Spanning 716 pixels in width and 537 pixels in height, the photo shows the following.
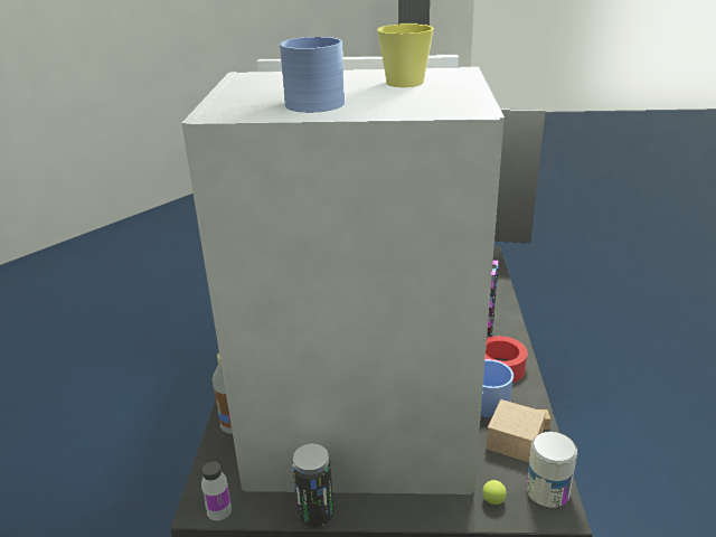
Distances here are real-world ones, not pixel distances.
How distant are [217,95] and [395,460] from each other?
66.2cm

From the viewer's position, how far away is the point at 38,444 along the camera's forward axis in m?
2.238

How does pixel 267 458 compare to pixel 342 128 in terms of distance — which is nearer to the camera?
pixel 342 128

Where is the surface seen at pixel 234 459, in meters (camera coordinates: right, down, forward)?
(-0.234, 0.362, 1.251)

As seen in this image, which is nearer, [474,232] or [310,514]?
[474,232]

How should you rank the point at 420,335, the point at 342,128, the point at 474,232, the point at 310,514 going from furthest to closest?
the point at 310,514 → the point at 420,335 → the point at 474,232 → the point at 342,128

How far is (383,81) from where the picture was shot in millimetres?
1023

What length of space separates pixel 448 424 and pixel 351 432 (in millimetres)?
160

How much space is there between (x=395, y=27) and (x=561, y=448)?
730 mm

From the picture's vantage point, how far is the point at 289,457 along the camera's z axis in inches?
44.69

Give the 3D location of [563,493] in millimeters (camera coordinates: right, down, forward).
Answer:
(346, 380, 1113)

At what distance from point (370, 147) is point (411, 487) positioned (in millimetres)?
624

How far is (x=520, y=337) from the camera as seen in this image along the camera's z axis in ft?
5.139

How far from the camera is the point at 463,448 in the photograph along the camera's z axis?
1.107 meters

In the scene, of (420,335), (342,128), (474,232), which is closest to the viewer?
(342,128)

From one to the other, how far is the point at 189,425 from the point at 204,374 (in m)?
0.286

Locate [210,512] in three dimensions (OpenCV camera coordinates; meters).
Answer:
(-0.250, 0.415, 1.120)

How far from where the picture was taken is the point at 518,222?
168.1 cm

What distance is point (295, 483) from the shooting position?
107.3cm

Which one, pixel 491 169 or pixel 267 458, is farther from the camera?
pixel 267 458

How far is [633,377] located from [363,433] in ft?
5.558

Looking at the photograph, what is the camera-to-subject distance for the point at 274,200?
2.956ft

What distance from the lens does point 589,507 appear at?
1.941 metres
